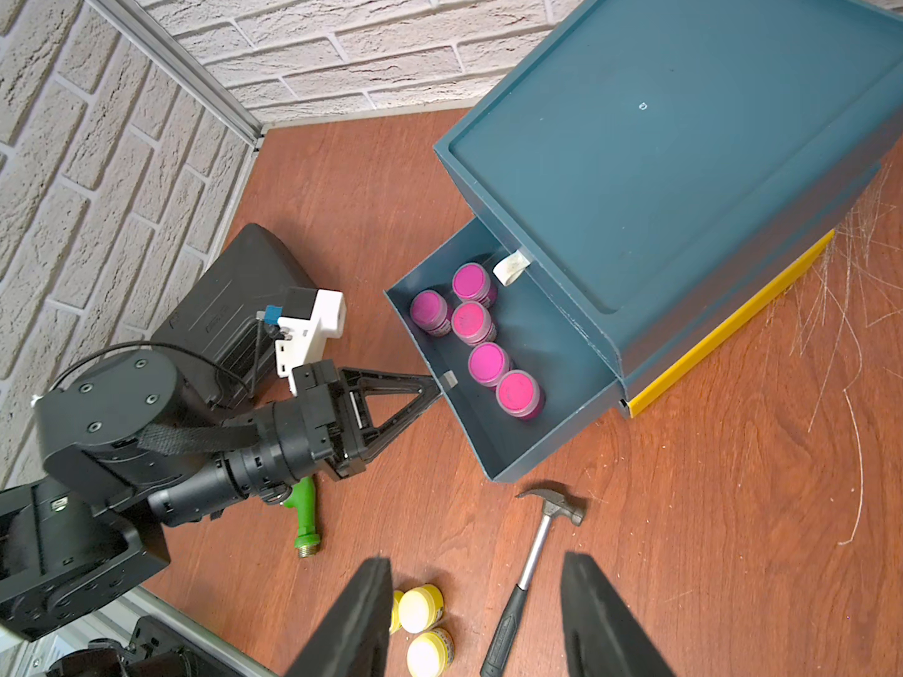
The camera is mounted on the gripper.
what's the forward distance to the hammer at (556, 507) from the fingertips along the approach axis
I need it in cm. 22.3 cm from the fingertips.
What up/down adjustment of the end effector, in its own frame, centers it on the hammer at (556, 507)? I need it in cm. The gripper should go 21.3 cm down.
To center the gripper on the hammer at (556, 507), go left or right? I'm going with right.
